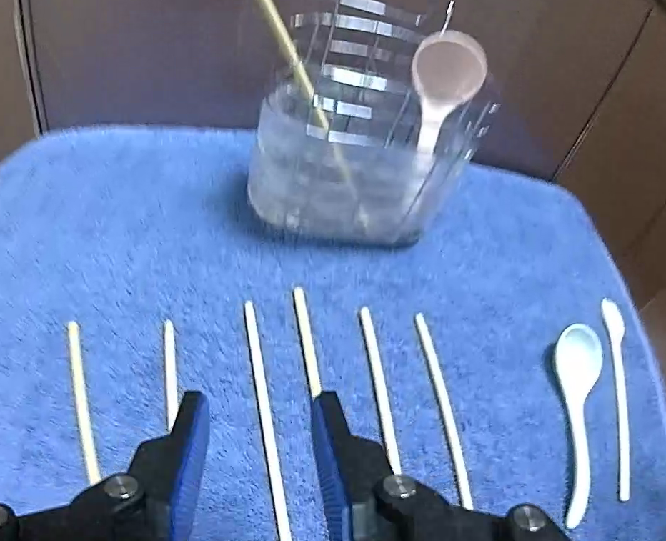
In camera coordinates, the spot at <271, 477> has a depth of 210 millimetres.
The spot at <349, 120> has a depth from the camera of 253 millimetres.
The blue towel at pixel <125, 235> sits 277 millimetres from the camera.
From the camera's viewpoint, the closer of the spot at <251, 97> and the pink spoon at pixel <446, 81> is the pink spoon at pixel <446, 81>.
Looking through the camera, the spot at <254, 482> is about 207 millimetres away.
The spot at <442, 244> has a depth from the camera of 355 millimetres.
